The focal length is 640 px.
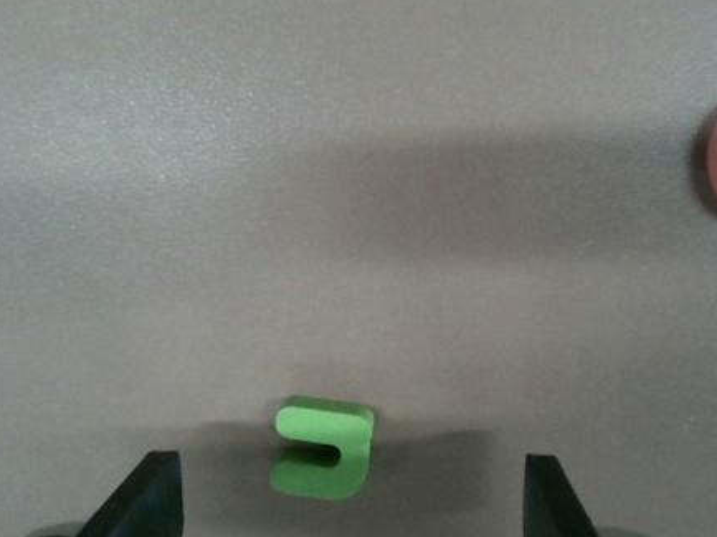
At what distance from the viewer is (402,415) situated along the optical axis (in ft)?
0.54

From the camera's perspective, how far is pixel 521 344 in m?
0.16

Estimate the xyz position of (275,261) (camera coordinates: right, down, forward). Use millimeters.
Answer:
(-21, -2, 161)

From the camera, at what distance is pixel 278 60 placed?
0.502ft

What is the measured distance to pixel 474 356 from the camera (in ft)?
0.53

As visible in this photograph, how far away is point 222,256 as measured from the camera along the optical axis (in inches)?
6.37

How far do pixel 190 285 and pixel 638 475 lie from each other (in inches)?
4.94

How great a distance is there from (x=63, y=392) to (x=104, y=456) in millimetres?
20

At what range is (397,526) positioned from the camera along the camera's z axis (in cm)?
17.1

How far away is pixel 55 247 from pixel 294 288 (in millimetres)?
61

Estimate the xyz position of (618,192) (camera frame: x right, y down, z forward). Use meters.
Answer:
(0.064, -0.019, 0.153)

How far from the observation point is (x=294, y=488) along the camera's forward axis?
163 millimetres

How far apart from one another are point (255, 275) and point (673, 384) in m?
0.11

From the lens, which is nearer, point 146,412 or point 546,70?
point 546,70

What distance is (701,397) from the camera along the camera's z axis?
0.523ft

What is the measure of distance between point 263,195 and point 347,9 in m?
0.05

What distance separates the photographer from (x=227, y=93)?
0.15 m

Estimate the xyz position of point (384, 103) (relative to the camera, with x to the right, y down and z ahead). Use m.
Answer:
(0.006, -0.040, 0.153)

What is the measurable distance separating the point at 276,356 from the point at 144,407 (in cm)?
3.8

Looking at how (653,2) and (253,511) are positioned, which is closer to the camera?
(653,2)

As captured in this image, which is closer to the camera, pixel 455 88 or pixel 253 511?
pixel 455 88
